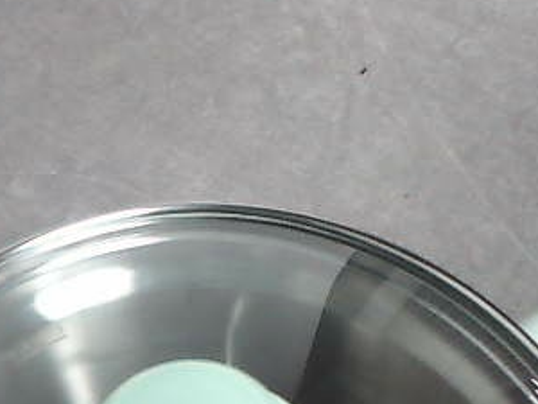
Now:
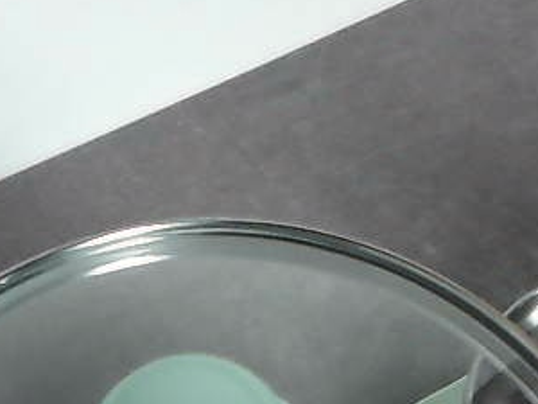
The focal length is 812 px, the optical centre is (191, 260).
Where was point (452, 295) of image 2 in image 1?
moved
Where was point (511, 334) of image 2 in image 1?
moved
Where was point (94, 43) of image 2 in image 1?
out of view
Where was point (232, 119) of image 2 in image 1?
out of view
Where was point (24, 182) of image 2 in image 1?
out of view
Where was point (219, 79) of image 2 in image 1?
out of view
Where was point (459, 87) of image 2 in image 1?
[27, 32]
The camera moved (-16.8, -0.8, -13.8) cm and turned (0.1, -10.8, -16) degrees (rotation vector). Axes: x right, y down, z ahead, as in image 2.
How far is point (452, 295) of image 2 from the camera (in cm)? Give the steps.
In image 1: it moved, so can't triangulate
Depth ≈ 17.9 cm
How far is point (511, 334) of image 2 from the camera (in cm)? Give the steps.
In image 1: it moved, so can't triangulate
Depth ≈ 17.2 cm
